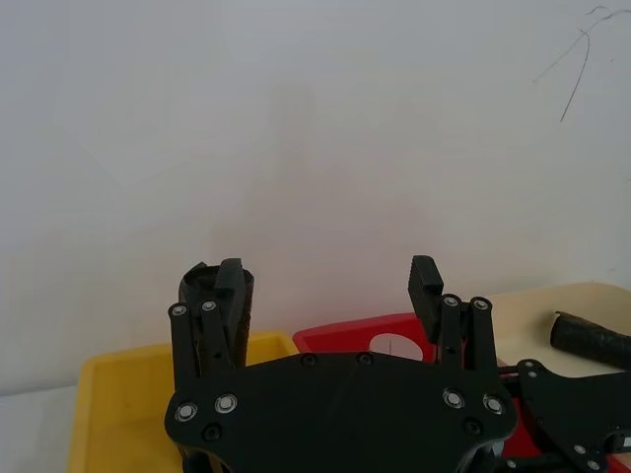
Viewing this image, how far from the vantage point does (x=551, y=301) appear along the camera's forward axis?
626mm

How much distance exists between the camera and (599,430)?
0.243 meters

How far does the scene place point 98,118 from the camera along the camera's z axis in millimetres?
305

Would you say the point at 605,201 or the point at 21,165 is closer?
the point at 21,165

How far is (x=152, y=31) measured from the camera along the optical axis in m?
0.302

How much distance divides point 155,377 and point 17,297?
142 millimetres

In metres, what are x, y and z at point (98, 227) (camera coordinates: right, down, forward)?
(-0.192, -0.010, 0.341)

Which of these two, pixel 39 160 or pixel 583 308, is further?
pixel 583 308

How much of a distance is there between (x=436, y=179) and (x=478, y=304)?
340mm

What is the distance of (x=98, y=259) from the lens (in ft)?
1.160

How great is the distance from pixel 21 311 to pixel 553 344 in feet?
2.271

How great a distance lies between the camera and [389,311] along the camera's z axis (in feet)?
1.654

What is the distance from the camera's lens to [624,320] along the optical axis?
1.984 feet

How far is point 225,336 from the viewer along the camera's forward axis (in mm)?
139

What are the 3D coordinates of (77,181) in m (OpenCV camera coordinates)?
(-0.198, -0.047, 0.321)

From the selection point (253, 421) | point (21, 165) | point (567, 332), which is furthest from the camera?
point (567, 332)

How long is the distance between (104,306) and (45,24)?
0.797 feet

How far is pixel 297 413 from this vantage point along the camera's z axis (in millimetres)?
98

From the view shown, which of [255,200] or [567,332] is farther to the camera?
[567,332]

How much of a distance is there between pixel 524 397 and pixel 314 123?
29.0 centimetres

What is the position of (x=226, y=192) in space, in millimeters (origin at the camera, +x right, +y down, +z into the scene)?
(-82, -42, 362)

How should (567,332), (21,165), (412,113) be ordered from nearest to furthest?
(21,165) → (412,113) → (567,332)

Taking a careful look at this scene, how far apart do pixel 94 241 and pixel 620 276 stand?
862mm
